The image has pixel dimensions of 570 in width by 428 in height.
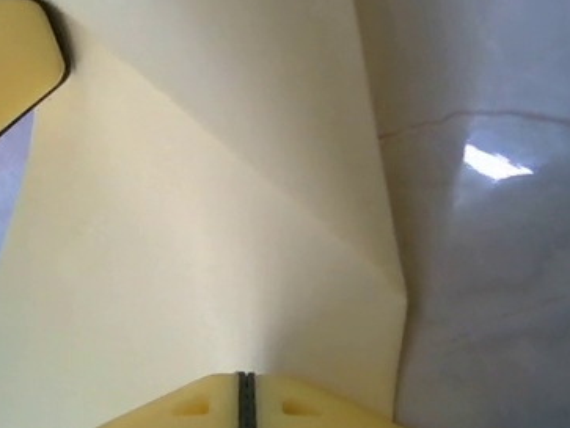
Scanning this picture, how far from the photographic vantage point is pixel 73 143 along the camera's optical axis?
121mm

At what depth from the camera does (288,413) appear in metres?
0.080

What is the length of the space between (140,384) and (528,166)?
10.3cm

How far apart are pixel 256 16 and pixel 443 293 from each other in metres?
0.035

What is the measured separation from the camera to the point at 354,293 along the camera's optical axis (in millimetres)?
73

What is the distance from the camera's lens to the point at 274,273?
8.4cm

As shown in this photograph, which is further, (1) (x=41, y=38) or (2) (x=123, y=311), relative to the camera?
(2) (x=123, y=311)

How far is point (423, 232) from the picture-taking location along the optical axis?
2.42 inches

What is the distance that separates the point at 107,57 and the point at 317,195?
0.049m

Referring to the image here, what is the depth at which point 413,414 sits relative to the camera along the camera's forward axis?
0.074 metres

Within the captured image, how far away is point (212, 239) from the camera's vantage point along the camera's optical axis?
9.3cm

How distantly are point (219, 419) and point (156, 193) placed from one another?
1.60 inches

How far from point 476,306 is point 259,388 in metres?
0.037

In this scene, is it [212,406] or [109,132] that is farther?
[109,132]

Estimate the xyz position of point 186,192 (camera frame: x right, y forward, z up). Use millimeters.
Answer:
(-15, 94, 3)

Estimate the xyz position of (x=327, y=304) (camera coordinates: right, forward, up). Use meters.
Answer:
(0.005, 0.077, -0.011)

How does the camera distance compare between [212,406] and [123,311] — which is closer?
[212,406]

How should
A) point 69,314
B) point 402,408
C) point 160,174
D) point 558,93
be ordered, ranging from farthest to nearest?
point 69,314 > point 160,174 > point 402,408 > point 558,93

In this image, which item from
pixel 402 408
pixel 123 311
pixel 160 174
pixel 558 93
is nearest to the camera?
pixel 558 93

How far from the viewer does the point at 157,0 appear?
0.077m

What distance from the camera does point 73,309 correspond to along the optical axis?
0.147 metres

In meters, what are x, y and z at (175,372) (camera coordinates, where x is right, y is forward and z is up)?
(-0.021, 0.117, -0.030)
